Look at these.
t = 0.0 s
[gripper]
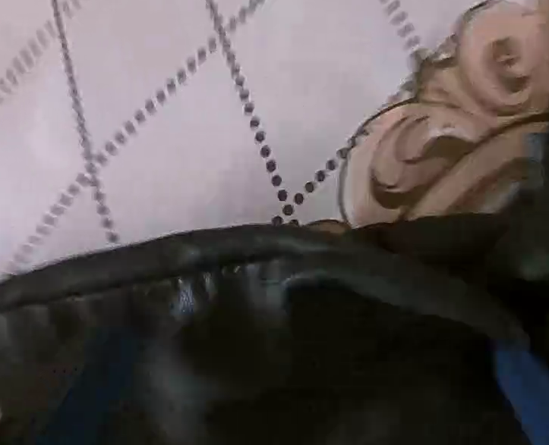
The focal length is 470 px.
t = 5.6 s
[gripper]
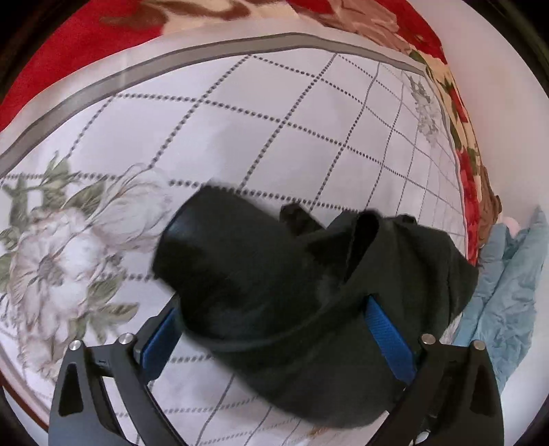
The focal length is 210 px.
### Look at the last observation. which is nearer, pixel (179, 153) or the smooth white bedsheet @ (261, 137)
pixel (179, 153)

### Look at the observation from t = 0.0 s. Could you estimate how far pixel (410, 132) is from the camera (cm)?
about 13.3 cm

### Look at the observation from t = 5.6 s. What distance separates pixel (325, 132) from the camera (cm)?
about 15.5 cm

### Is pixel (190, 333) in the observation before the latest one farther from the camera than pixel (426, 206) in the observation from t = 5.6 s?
no

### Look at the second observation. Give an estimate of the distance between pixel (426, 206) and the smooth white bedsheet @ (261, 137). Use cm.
about 26.7 cm

